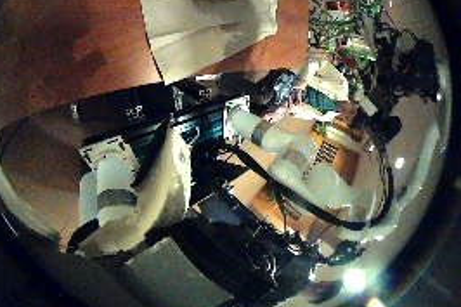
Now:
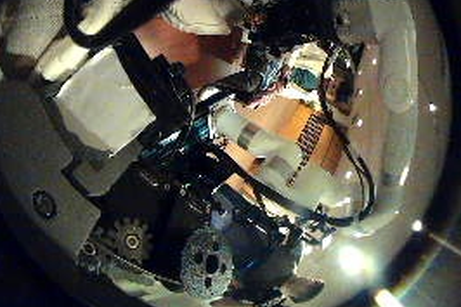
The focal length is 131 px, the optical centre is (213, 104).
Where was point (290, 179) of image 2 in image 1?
[304, 171]
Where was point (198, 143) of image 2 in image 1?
[212, 141]
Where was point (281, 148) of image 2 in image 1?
[295, 141]
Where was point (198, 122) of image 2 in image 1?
[212, 117]
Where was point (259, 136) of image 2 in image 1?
[272, 129]
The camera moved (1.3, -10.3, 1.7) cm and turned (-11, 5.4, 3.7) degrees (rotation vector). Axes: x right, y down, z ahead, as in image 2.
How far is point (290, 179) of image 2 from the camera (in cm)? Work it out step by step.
Same point in image 1: (304, 171)
Lens distortion: too large to triangulate
Depth by eye: about 27.9 cm
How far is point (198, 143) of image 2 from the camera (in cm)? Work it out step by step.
Same point in image 1: (212, 141)
Lens distortion: small
Without the rotation = (212, 141) rotated by (11, -5.4, -3.7) degrees = (201, 115)
Shift in y = 115 - 143 = -28 px
Pixels from centre = 115 - 104 = 11 px
Depth = (focal length * move down - pixels from centre * move ahead) / shift = (131 * (-10.3) - 11 * 1.7) / (-28) = (-1349.3 - 18.7) / (-28) = -1368 / (-28) = 48.9 cm
